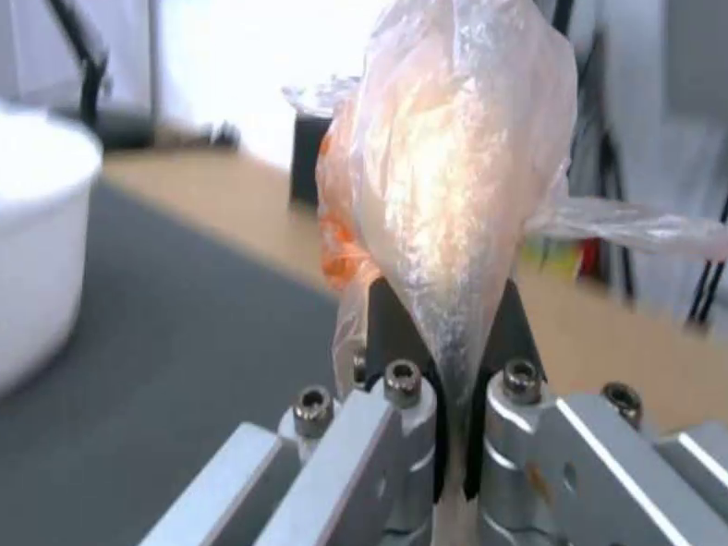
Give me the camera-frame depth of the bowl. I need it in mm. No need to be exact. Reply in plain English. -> Around 243 mm.
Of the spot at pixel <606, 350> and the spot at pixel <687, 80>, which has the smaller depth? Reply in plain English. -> It looks like the spot at pixel <606, 350> is nearer.
